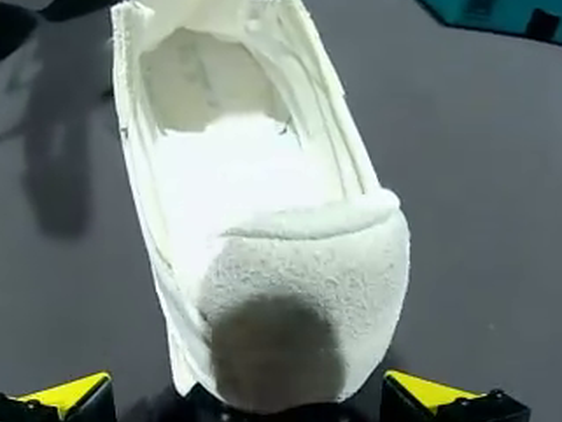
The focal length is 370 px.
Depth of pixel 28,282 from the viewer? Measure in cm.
17.5 centimeters
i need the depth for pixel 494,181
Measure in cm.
22.5 centimeters
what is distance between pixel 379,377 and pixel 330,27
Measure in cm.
29.6 centimeters
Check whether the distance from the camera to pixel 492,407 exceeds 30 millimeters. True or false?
true
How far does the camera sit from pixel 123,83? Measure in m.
0.106 meters
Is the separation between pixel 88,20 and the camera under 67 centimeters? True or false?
true
